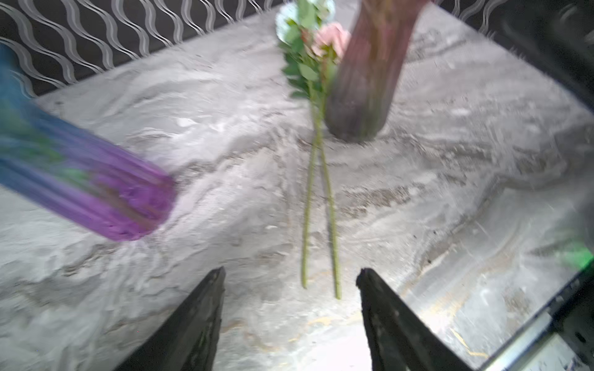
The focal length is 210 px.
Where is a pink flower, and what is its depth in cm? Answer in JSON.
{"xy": [333, 35], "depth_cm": 39.6}
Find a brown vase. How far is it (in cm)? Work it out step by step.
Pixel: (363, 85)
Opposite edges: (344, 55), (399, 75)
Size in pixels = sqrt((399 - 344)^2 + (75 - 55)^2) = 59 px
Real size: about 7.0 cm
Distance from the camera = focal length * real size / size in pixels = 210 * 7.0 / 59 = 24.9 cm
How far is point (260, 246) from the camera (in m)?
0.286
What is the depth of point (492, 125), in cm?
35.7
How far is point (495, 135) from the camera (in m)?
0.348
